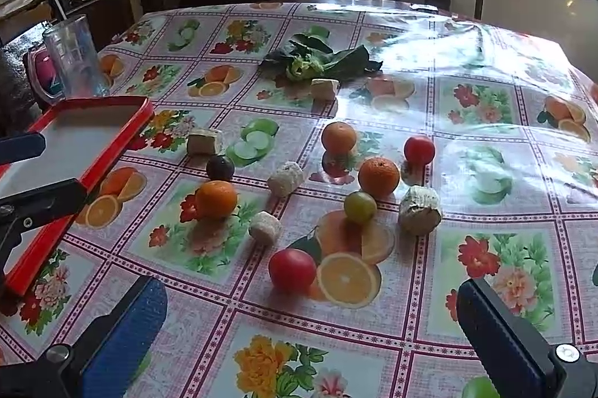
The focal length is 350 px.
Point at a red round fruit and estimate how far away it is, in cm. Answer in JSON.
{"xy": [418, 147], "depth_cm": 32.5}
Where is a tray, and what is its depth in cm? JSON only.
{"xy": [88, 132], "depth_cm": 42.1}
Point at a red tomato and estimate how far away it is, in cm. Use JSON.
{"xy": [293, 267], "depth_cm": 22.8}
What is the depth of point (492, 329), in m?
0.079
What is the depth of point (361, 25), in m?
0.549
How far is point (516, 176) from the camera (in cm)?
29.9
